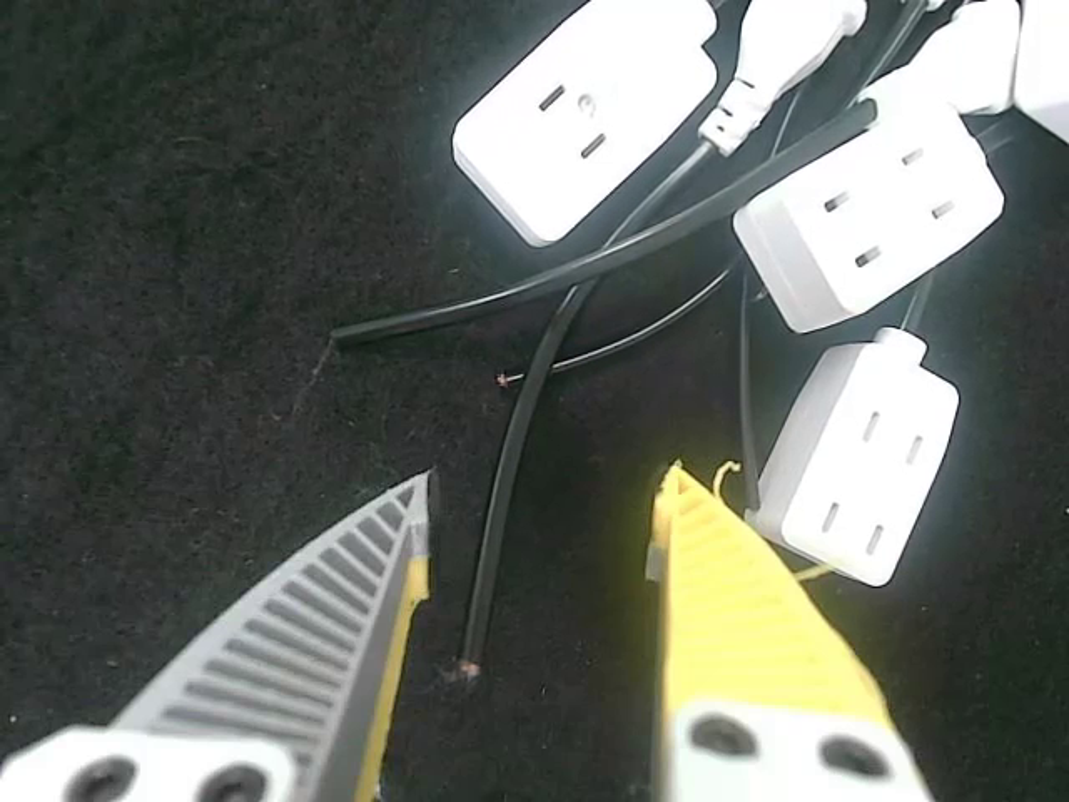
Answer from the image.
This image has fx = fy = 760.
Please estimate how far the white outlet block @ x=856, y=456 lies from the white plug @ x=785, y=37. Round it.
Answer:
approximately 9 centimeters
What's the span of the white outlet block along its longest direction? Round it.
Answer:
approximately 5 centimeters
